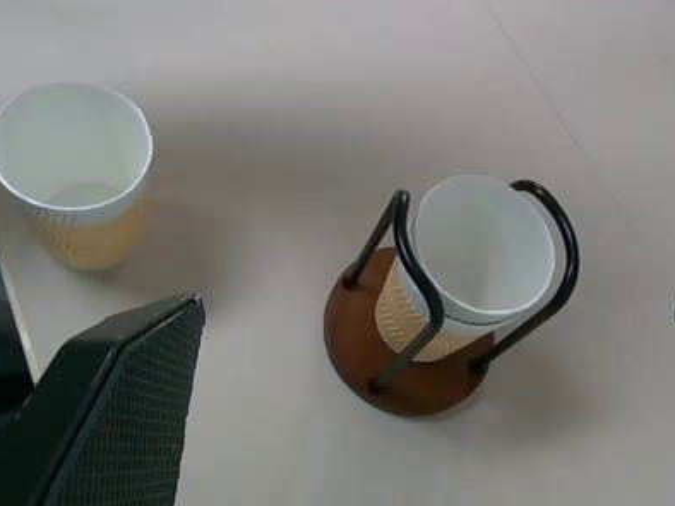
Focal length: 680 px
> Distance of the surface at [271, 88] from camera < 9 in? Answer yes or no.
no
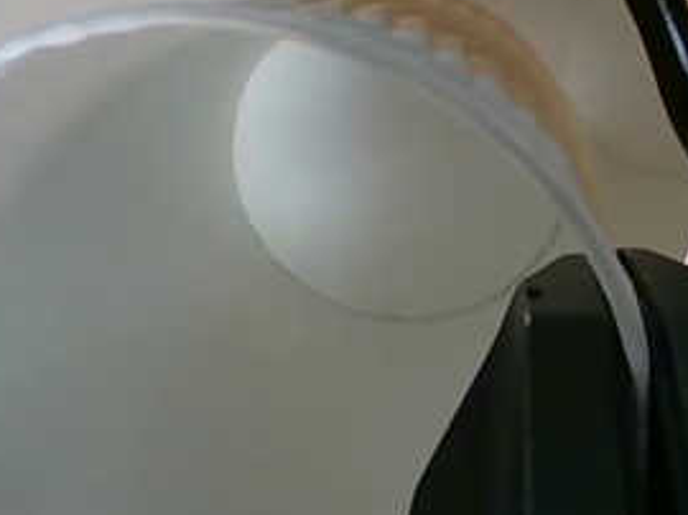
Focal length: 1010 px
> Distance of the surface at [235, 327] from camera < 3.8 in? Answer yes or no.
no
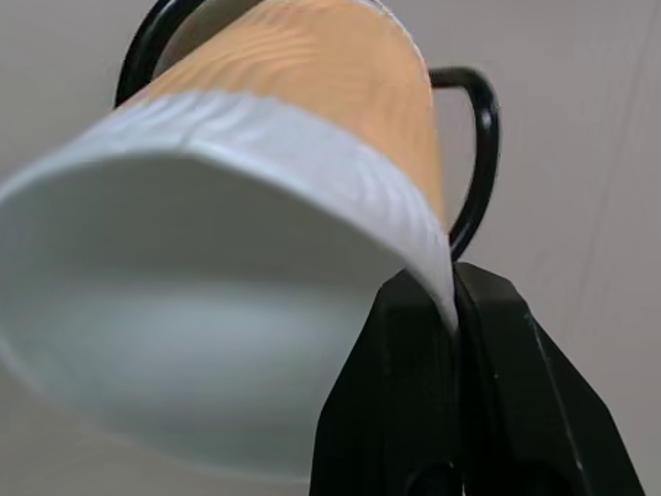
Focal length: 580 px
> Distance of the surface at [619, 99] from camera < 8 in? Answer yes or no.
no
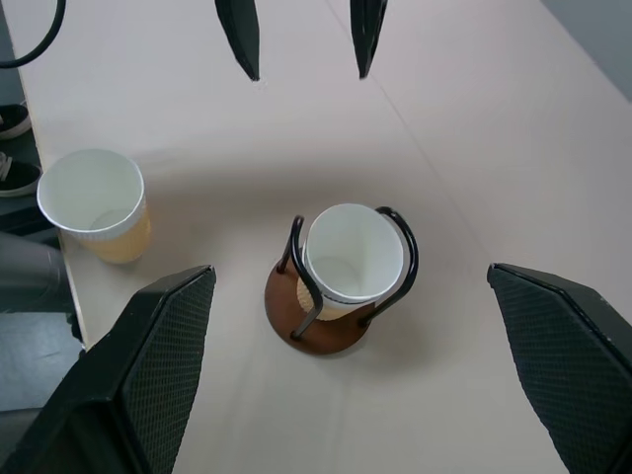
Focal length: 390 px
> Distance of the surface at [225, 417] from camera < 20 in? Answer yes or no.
yes
